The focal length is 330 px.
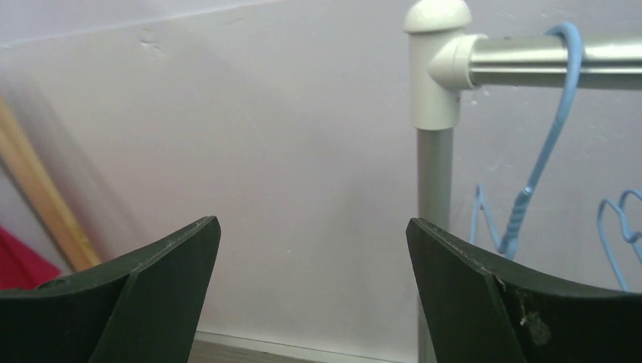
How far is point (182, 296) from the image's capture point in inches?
4.37

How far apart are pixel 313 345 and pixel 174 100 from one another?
0.497 m

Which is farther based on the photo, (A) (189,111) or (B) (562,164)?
(A) (189,111)

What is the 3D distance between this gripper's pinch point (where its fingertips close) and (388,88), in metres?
0.259

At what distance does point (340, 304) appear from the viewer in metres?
0.551

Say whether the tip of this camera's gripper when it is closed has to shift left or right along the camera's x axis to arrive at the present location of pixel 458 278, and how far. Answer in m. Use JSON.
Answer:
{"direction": "right", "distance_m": 0.045}

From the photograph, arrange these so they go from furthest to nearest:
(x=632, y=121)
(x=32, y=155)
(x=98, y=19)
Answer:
1. (x=32, y=155)
2. (x=98, y=19)
3. (x=632, y=121)

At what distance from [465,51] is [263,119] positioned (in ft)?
1.009

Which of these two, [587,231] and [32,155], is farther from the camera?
[32,155]

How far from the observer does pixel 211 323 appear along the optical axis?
67.9 centimetres

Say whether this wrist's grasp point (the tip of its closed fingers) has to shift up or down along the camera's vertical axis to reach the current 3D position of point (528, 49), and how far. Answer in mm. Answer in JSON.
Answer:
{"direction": "up", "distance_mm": 74}

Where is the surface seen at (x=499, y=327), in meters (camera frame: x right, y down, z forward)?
(0.042, 0.033, 0.076)

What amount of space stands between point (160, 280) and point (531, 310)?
9.4 cm

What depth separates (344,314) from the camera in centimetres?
56.1

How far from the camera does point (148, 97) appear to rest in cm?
45.0

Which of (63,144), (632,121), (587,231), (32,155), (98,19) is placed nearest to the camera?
(632,121)

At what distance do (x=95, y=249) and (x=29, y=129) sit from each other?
0.255 meters

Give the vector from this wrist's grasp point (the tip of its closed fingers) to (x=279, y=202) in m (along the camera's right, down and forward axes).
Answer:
(-0.052, 0.007, 0.331)

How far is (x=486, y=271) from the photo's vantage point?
0.084m

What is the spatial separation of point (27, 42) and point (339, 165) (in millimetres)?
472

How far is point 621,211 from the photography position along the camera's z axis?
0.353m

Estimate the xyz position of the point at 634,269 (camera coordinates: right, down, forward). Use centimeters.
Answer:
(37.4, 9.9, 38.2)

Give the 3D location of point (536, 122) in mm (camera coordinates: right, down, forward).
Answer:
(226, -66, 335)

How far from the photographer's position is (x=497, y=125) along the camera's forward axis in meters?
0.347

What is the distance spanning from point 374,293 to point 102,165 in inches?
19.36

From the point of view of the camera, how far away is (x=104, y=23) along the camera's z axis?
1.358 feet

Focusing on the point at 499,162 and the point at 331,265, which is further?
the point at 331,265
